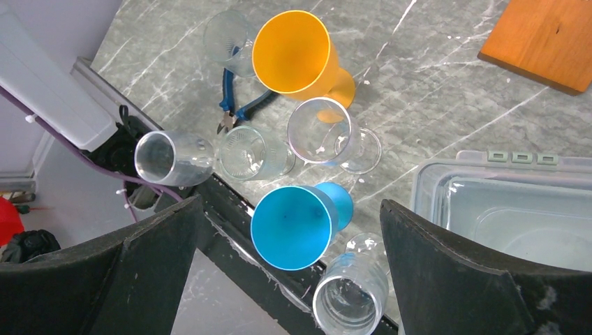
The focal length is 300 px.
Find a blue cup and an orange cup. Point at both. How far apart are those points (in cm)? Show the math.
Blue cup: at (303, 213), depth ~ 38.5 cm
Orange cup: at (299, 71), depth ~ 37.3 cm
Gap across the image ~ 17.6 cm
Depth gap = 38.5 - 37.3 = 1.2 cm
Total distance = sqrt(gap across the image**2 + depth gap**2) = sqrt(17.6**2 + 1.2**2) = 17.6 cm
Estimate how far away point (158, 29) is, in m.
0.568
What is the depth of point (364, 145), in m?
0.438
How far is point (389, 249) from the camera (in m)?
0.134
